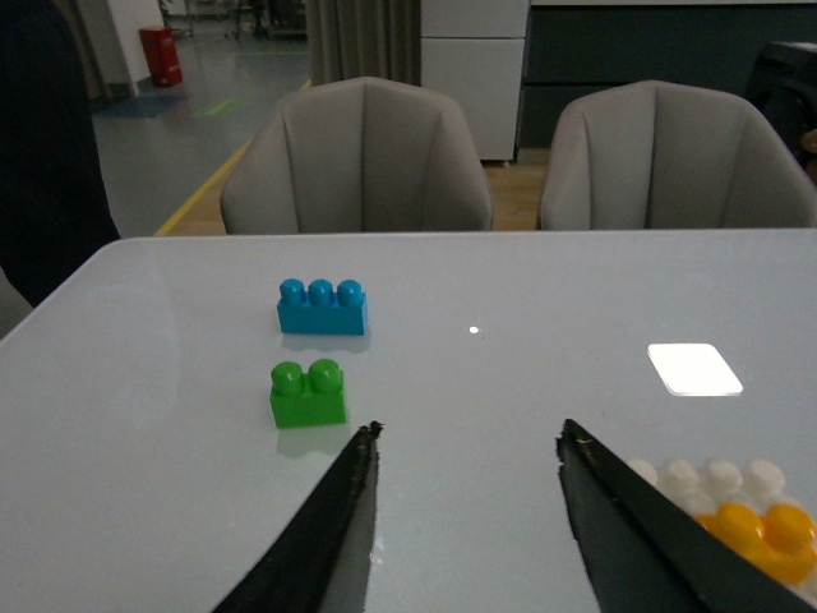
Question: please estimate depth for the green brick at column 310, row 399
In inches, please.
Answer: 17.3

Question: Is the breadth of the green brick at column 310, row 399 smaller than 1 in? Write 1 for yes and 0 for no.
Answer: 0

